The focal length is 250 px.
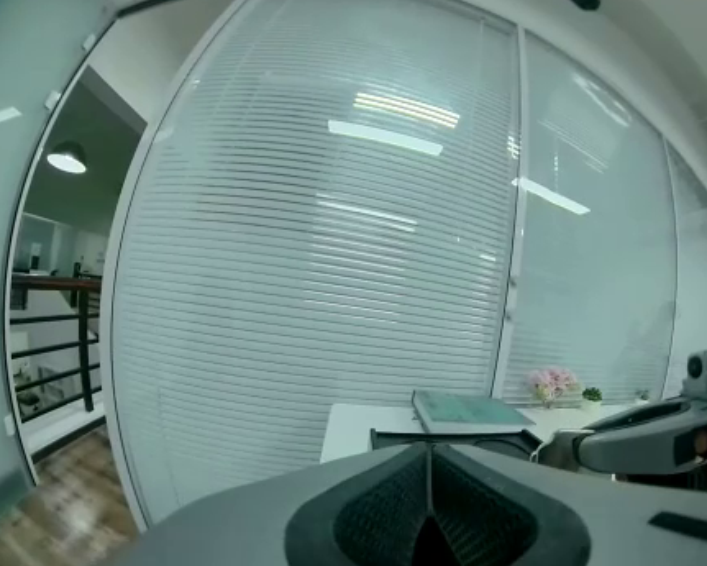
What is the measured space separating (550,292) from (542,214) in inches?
9.83

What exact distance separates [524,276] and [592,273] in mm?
322

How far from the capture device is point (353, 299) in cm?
59.6

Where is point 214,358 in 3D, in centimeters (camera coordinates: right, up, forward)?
(-35.4, -17.3, 59.0)

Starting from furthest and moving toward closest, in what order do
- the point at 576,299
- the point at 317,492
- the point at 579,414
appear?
1. the point at 576,299
2. the point at 579,414
3. the point at 317,492

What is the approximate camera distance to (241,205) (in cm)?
63.1

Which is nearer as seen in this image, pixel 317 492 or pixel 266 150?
pixel 317 492

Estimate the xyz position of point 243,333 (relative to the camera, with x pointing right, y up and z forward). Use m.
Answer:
(-0.268, -0.115, 0.594)

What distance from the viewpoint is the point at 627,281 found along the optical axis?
590 millimetres

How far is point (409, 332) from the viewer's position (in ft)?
1.92

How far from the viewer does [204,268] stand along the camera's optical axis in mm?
615

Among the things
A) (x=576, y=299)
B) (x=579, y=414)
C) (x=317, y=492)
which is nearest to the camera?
(x=317, y=492)

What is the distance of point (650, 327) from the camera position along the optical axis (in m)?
0.57

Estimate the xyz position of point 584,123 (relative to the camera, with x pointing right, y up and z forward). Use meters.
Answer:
(0.878, 0.728, 0.671)

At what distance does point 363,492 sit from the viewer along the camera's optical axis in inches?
2.20

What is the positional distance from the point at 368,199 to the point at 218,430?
70.2 centimetres

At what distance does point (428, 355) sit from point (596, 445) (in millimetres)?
502

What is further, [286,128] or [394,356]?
[286,128]

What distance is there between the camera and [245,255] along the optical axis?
0.61m

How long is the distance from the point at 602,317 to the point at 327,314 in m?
0.92

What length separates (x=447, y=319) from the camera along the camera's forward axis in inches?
23.05

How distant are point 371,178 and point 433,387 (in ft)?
1.84
